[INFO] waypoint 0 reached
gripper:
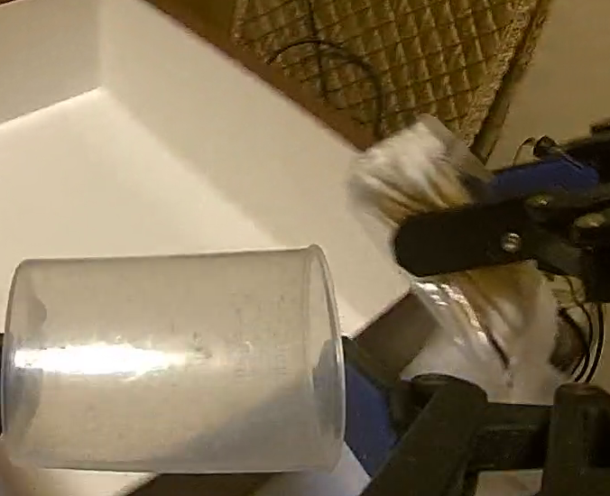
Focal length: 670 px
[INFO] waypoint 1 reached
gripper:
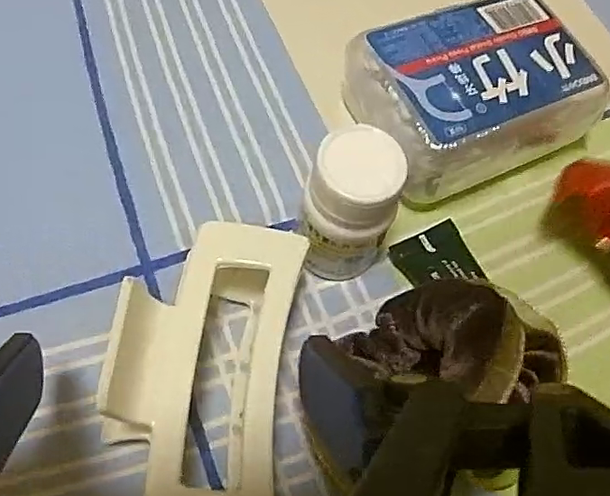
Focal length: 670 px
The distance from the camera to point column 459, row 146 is 197 millimetres.
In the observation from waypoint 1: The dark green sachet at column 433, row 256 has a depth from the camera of 211 millimetres.
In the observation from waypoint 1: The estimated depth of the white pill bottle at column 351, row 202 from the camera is 171 millimetres.
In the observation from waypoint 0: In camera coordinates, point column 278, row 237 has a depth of 456 millimetres.
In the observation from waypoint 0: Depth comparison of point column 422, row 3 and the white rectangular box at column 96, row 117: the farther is point column 422, row 3.
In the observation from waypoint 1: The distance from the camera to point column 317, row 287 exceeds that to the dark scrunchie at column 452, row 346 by 63 millimetres.
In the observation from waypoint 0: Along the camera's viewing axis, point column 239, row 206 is 471 millimetres out.
